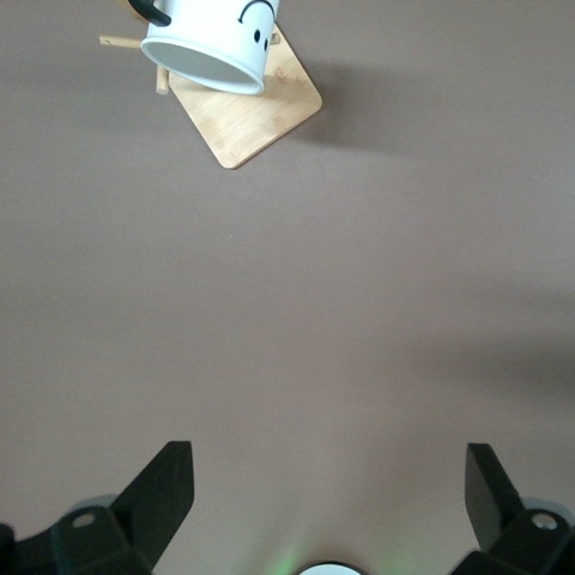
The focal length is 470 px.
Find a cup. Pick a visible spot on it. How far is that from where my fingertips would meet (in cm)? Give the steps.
Where the fingertips would meet: pixel (329, 468), depth ~ 16.4 cm
Cup: pixel (212, 42), depth ~ 32.4 cm
Ahead = object depth - fingertip depth = 32.4 - 16.4 = 16.0 cm
Right of the fingertips ~ -9.2 cm
Down from the fingertips ~ -23.8 cm
Distance = sqrt(ahead**2 + right**2 + down**2) = sqrt(16.0**2 + (-9.2)**2 + (-23.8)**2) = 30.1 cm
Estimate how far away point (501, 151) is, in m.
0.605
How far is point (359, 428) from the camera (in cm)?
68.0
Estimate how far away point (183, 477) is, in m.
0.144
